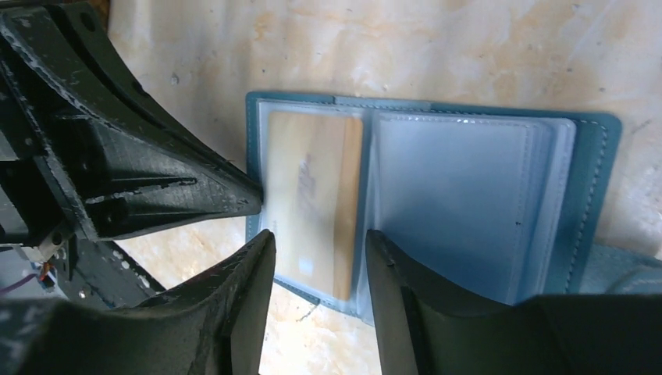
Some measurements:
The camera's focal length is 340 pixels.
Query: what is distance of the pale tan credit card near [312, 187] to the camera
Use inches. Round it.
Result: 6 inches
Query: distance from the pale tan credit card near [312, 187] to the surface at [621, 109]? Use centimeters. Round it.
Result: 12 centimeters
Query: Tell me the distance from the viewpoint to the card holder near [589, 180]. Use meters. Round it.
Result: 0.11 meters
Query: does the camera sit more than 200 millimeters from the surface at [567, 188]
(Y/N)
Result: N
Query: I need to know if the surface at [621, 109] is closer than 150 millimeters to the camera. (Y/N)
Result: Y
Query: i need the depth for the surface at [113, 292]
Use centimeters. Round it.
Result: 33 centimeters
